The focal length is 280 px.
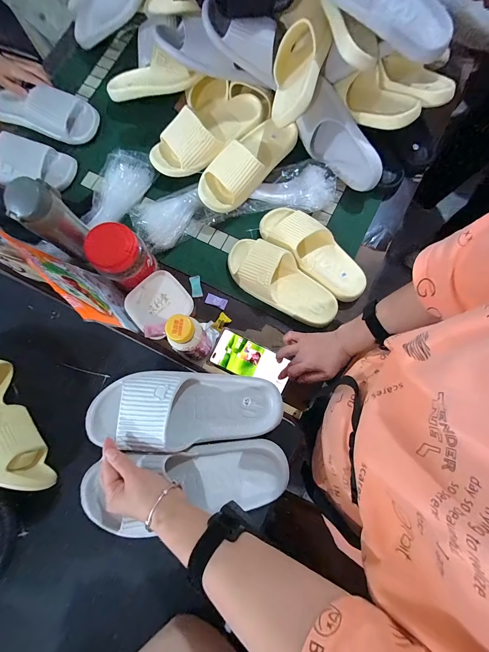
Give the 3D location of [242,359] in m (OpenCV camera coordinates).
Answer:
(-0.003, 0.066, 0.563)

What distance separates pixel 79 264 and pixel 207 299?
256mm

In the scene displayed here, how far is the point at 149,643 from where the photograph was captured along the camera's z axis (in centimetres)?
37.1

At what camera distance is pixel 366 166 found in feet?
1.89

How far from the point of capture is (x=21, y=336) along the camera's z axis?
0.47m

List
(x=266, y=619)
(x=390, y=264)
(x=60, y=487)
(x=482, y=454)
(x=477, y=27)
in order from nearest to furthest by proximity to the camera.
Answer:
(x=482, y=454) → (x=266, y=619) → (x=60, y=487) → (x=477, y=27) → (x=390, y=264)

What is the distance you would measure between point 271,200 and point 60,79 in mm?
670

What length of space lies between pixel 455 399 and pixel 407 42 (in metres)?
0.58

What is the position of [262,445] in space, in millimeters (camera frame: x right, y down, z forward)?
(27, 179, 422)

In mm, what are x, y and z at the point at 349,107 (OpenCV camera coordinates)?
(212, -439, 569)

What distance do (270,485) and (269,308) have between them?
1.051 feet

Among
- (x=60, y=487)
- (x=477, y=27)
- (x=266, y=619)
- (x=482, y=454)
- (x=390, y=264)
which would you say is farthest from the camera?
(x=390, y=264)

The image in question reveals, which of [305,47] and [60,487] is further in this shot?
[305,47]

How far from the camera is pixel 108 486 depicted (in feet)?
1.14

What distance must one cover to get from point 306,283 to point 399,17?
0.44 meters

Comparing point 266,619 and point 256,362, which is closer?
point 266,619

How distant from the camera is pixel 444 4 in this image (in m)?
0.47

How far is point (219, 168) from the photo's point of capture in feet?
1.89

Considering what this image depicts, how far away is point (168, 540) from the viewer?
0.30m

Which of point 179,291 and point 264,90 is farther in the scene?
point 264,90

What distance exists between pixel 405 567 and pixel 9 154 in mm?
918

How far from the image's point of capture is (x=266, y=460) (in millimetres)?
420

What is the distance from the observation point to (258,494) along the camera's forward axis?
40.9 centimetres
